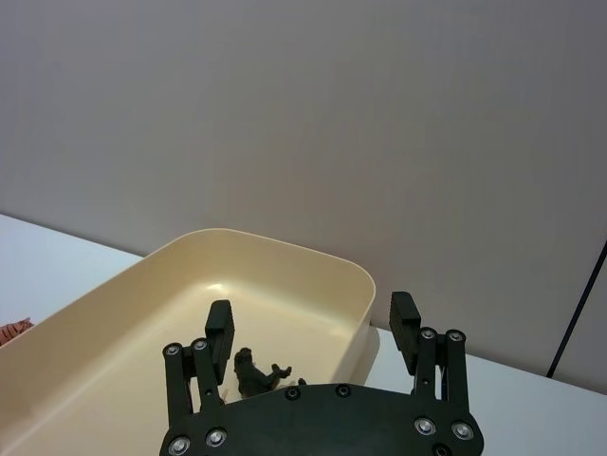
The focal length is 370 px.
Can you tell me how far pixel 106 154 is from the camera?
48.5 centimetres

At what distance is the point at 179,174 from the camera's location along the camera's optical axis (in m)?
0.444

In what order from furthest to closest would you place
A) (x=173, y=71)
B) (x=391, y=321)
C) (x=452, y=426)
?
(x=173, y=71), (x=391, y=321), (x=452, y=426)

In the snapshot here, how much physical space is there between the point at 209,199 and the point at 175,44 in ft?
0.547

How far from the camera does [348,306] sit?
0.399 m

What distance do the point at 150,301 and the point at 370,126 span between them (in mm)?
299

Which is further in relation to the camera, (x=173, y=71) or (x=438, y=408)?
(x=173, y=71)

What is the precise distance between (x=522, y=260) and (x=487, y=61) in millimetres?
162

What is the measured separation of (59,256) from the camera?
562 mm

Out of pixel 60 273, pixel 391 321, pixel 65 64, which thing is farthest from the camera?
pixel 60 273

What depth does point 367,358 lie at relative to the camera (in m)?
0.378

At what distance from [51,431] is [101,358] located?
0.070 metres

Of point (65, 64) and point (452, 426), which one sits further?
point (65, 64)

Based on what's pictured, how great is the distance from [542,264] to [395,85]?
7.42 inches

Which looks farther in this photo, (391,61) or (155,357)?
(155,357)

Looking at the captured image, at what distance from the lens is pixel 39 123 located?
51.3 centimetres

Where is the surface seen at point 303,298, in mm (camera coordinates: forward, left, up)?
(431, -1, -81)

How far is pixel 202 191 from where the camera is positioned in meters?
0.441

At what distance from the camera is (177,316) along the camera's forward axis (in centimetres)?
43.5

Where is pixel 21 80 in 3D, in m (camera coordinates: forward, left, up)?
(0.484, 0.368, 0.194)

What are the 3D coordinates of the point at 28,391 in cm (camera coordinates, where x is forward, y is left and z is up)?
(31.8, 23.5, -14.0)

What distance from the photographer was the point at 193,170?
1.412ft

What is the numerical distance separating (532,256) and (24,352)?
430 mm
